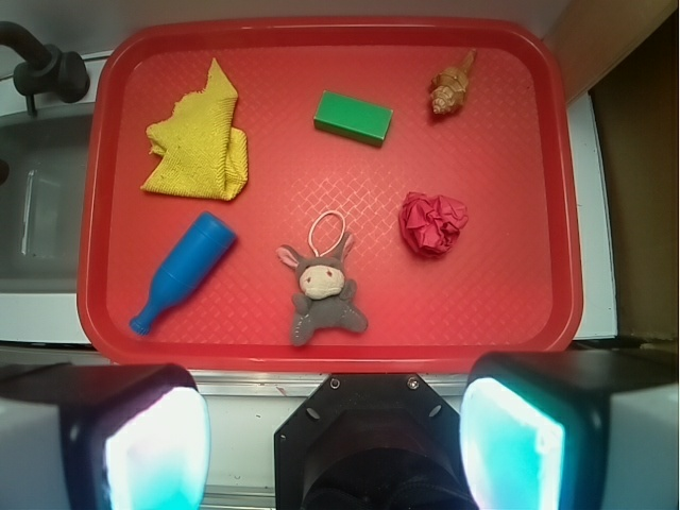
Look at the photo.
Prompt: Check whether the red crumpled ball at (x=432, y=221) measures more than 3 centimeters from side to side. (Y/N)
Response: Y

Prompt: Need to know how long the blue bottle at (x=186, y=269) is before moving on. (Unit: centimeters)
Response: 12.2 centimeters

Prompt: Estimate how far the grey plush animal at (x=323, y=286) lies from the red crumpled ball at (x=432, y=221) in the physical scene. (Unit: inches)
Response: 4.0 inches

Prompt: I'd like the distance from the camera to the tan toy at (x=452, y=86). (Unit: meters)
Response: 0.304 meters

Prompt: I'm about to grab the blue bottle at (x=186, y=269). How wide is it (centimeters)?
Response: 3.4 centimeters

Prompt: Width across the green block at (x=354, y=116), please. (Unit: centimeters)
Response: 3.6 centimeters

